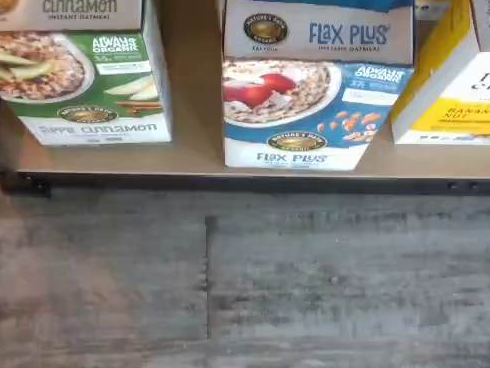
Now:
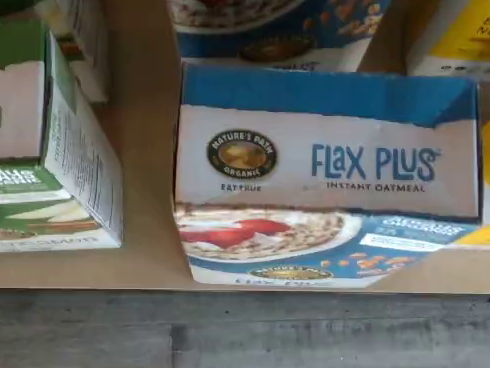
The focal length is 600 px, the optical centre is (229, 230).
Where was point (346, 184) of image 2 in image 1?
[331, 47]
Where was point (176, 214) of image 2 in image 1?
[224, 65]
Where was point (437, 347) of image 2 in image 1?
[411, 232]
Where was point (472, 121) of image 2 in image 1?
[410, 8]
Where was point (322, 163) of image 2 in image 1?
[316, 34]
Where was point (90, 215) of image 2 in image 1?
[158, 95]
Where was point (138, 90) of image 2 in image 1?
[182, 28]
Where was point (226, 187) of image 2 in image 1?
[255, 48]
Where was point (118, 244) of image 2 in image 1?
[170, 138]
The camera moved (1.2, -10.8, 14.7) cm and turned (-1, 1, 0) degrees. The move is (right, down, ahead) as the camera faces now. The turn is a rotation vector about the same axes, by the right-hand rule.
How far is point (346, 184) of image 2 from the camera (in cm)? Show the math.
In image 1: (331, 47)
Lens distortion: small
With the camera's turn undone = (331, 47) rotated by (1, -1, 0) degrees = (321, 36)
Disparity in y = 36 - 184 = -148 px
Pixels from centre = 36 - 230 = -194 px
Depth = (focal length * move down - pixels from centre * move ahead) / disparity = (600 * (-10.8) - (-194) * 14.7) / (-148) = (-6480 - (-2851.8)) / (-148) = -3628.2 / (-148) = 24.5 cm
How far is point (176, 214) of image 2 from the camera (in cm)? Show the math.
In image 1: (224, 65)
Lens distortion: small
With the camera's turn undone = (224, 65) rotated by (1, -1, 0) degrees = (213, 54)
Disparity in y = 54 - 214 = -160 px
Pixels from centre = 54 - 230 = -176 px
Depth = (focal length * move down - pixels from centre * move ahead) / disparity = (600 * (-10.8) - (-176) * 14.7) / (-160) = (-6480 - (-2587.2)) / (-160) = -3892.8 / (-160) = 24.3 cm
